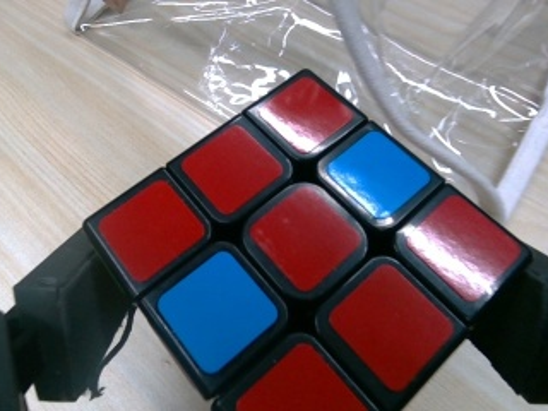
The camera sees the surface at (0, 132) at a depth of 17.9 centimetres.
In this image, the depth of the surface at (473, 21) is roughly 22.6 centimetres.
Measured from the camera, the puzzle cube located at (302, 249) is 5.6 centimetres away.
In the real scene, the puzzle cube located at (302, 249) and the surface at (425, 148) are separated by 15.0 centimetres, point to point.
